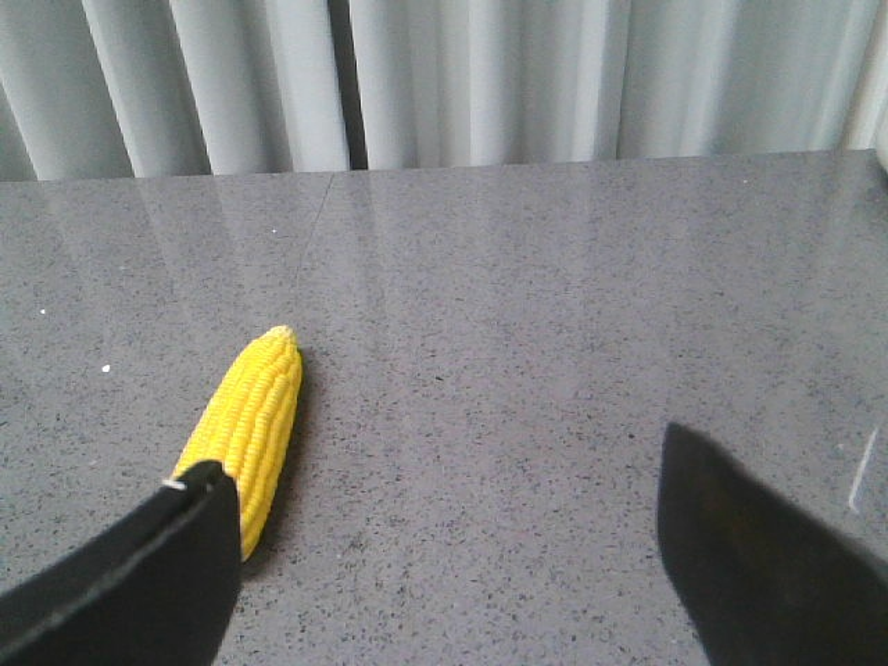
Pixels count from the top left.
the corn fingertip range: 10 inches
